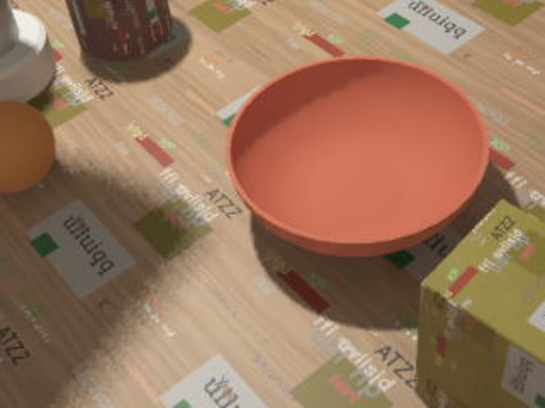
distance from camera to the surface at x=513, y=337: 349 mm
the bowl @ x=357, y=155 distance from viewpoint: 543 mm
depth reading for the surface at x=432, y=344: 396 mm
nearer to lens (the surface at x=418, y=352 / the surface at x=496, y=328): The surface at x=496, y=328
